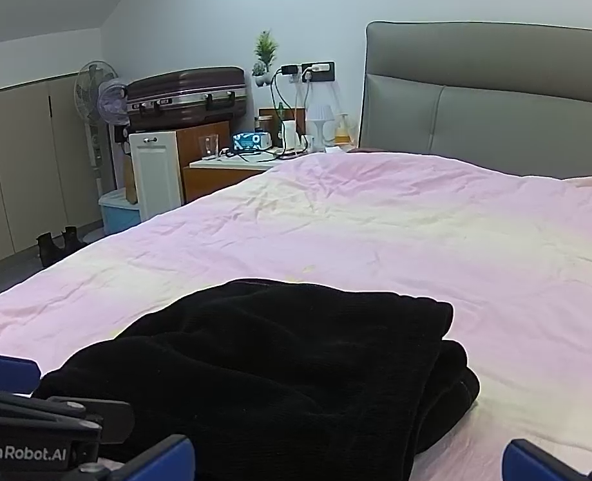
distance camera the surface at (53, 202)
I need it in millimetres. 2955 millimetres.
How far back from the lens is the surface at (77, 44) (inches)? 116.2 inches.
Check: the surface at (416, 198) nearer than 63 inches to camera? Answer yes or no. Yes.
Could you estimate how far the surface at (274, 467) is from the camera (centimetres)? 29.2 centimetres.
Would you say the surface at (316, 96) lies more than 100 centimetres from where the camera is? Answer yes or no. Yes.
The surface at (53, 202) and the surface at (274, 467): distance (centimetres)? 314.4 centimetres.
